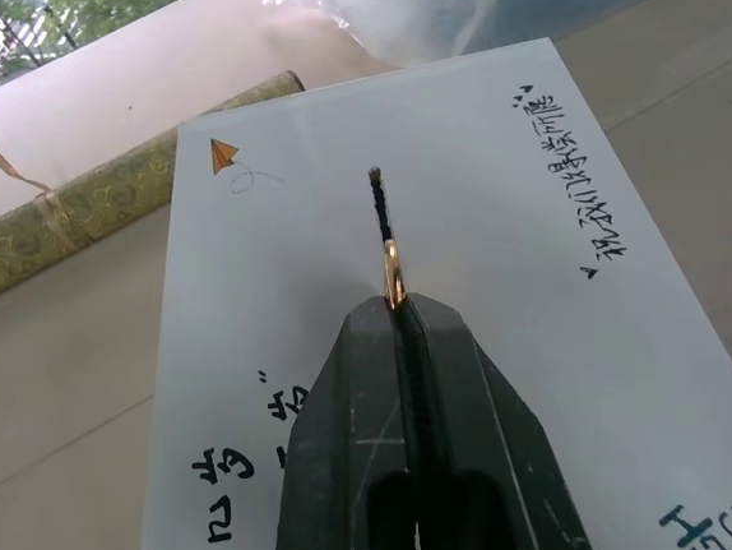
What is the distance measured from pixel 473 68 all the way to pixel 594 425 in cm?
10.4

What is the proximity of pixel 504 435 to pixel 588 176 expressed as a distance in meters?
0.08

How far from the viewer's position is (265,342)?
0.358 ft

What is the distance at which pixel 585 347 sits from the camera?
0.10 metres

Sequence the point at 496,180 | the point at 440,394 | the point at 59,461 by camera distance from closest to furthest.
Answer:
1. the point at 440,394
2. the point at 496,180
3. the point at 59,461

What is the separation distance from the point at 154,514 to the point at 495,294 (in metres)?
0.08

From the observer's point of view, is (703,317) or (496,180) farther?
(496,180)

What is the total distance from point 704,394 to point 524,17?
287 millimetres

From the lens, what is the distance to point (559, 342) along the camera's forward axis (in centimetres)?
10.3

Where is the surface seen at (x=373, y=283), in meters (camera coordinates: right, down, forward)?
(0.002, 0.002, 0.112)

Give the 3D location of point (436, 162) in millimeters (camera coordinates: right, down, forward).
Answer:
(18, -29, 130)

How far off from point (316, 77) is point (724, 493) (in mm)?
326

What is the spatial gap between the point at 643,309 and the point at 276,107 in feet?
0.36

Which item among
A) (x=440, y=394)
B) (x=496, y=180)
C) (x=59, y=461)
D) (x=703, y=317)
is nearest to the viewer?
(x=440, y=394)

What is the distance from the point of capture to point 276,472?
0.09m

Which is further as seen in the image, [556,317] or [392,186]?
[392,186]

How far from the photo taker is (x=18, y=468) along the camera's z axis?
0.788 feet

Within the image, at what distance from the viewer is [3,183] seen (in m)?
0.34

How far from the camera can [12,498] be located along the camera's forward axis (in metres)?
0.23

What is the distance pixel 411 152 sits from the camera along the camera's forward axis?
0.436 feet

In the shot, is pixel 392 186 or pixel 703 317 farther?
pixel 392 186

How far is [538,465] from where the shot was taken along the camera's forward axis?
61mm

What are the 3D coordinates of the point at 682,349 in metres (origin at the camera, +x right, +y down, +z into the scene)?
(0.063, 0.015, 0.102)
